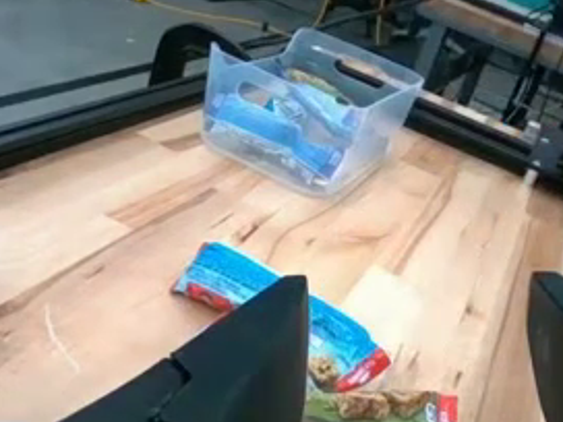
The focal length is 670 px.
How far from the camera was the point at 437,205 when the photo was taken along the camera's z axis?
0.591m

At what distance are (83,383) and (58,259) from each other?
0.100 m

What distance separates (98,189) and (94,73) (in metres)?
2.730

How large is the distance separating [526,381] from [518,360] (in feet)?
0.066

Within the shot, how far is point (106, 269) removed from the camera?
39.2cm

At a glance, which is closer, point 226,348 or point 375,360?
point 226,348

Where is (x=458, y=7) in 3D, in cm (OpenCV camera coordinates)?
(55.9, -64.3, 204.3)

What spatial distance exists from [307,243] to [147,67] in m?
2.990

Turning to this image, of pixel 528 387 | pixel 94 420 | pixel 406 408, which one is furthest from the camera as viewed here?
pixel 528 387

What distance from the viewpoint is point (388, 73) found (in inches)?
27.04

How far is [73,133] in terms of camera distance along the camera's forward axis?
20.05 inches

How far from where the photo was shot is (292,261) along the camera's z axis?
448 millimetres

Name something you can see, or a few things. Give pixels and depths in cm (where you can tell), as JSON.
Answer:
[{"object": "loose bars", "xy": [340, 344], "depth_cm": 34.4}, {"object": "clear bin", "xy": [307, 112]}]

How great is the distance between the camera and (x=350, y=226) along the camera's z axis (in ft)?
1.689

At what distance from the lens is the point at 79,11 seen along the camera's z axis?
3.767m

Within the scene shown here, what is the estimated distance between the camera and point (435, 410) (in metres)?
0.317

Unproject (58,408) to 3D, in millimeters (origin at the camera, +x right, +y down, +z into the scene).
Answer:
(-90, 81, 291)

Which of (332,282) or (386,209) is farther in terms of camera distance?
(386,209)
